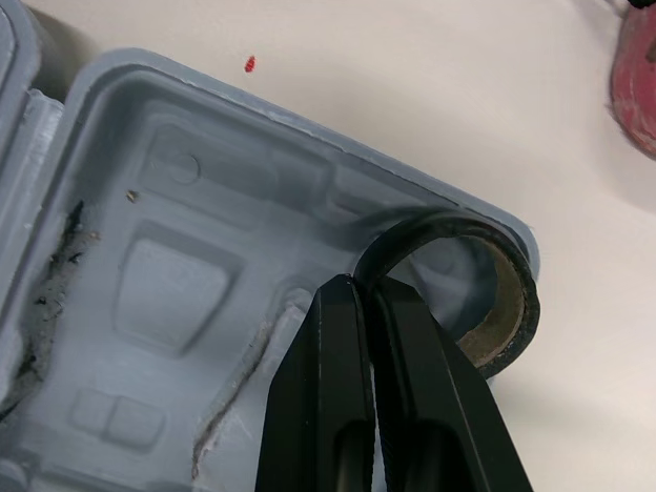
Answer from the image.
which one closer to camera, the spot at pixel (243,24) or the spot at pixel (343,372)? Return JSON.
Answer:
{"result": "spot at pixel (343,372)"}
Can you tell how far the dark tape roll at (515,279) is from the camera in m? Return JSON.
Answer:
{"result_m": 0.098}
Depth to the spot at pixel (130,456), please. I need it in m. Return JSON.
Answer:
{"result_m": 0.110}
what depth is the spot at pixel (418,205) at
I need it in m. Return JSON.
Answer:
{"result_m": 0.101}
